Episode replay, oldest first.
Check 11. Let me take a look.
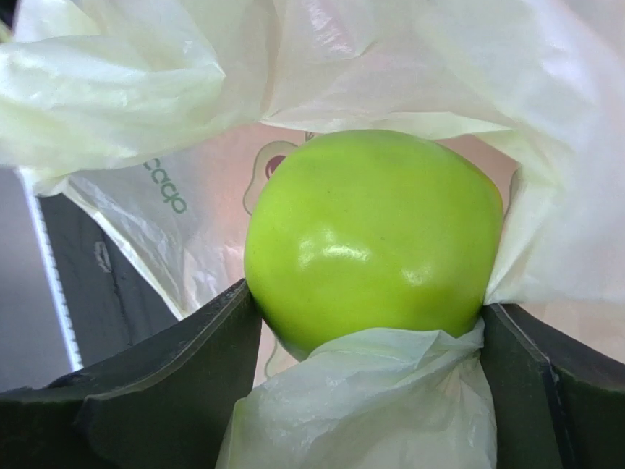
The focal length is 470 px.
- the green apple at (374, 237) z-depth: 0.11 meters
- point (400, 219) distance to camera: 0.11 meters
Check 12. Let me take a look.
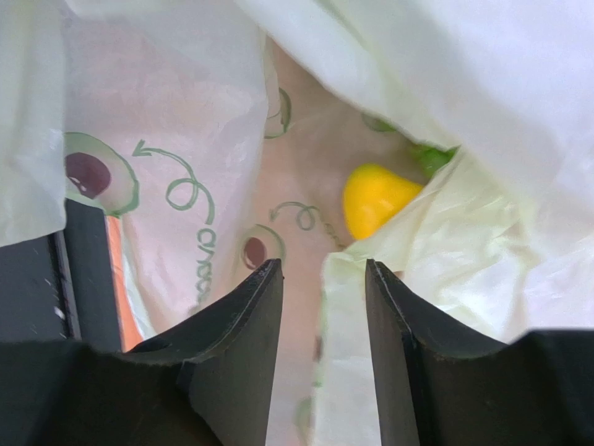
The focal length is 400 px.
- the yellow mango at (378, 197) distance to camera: 0.29 meters
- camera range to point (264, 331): 0.11 meters
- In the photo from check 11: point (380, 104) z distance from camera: 0.15 meters
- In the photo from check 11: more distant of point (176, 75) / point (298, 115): Point (298, 115)
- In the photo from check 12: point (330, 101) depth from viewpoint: 0.30 meters
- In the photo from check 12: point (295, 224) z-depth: 0.31 meters
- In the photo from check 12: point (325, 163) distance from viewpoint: 0.31 meters
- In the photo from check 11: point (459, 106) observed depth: 0.13 meters
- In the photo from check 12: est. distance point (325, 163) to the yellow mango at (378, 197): 0.05 meters
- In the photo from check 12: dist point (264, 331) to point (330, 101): 0.23 meters
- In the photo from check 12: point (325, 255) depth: 0.32 meters
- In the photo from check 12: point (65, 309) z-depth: 0.31 meters
